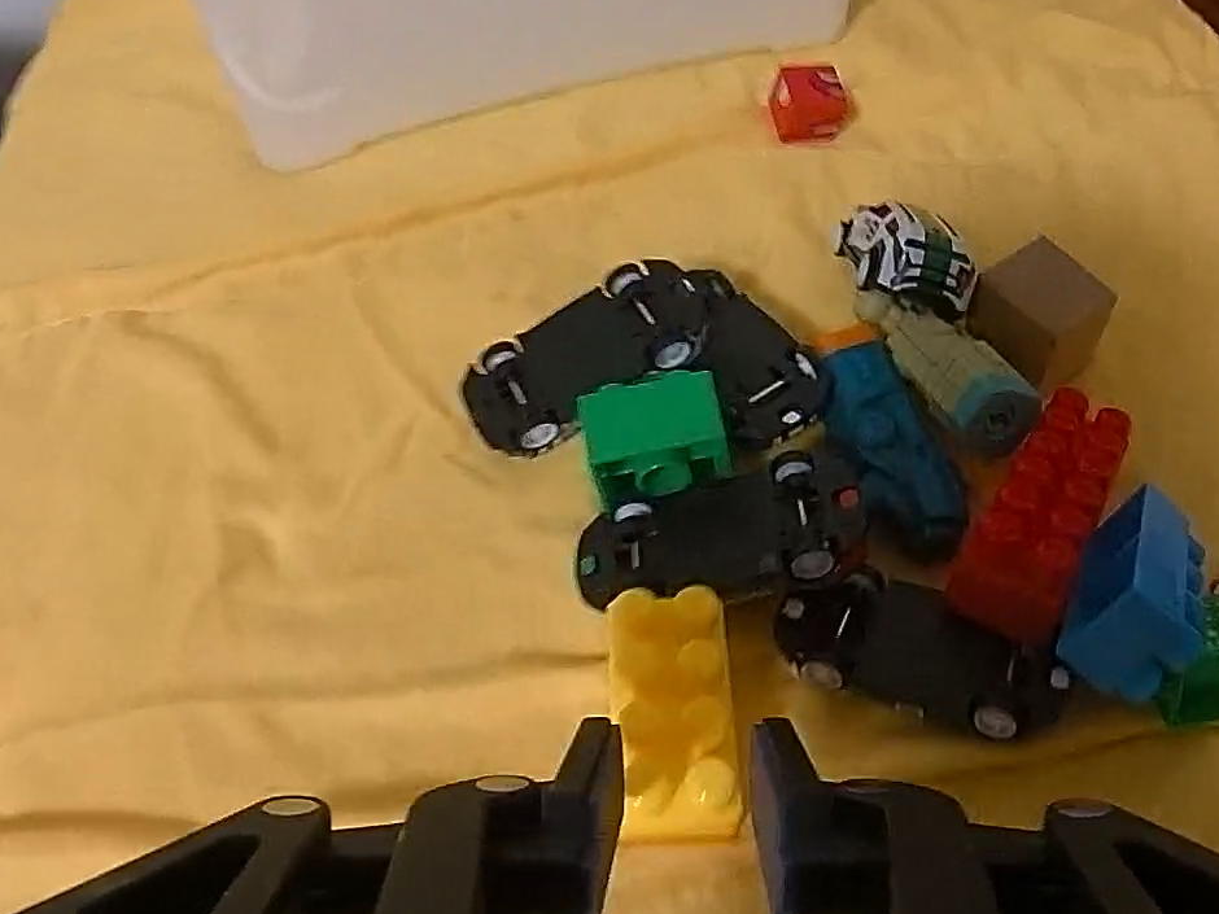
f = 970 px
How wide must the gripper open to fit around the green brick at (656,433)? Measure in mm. 32 mm
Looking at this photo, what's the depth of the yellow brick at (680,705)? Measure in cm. 18.2 cm
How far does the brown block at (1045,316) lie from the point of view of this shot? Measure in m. 0.237 m
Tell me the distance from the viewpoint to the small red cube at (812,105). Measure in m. 0.304 m
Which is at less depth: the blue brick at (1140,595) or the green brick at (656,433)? the blue brick
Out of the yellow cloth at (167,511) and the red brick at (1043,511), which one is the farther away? the yellow cloth
